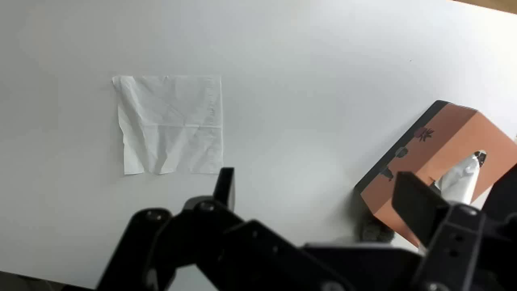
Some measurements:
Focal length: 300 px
Question: Width of the white tissue near <169, 104> please.
Answer: 21.4 cm.

Question: What depth would a depth sensor at the camera report for the white tissue near <169, 104>?
Answer: 60.4 cm.

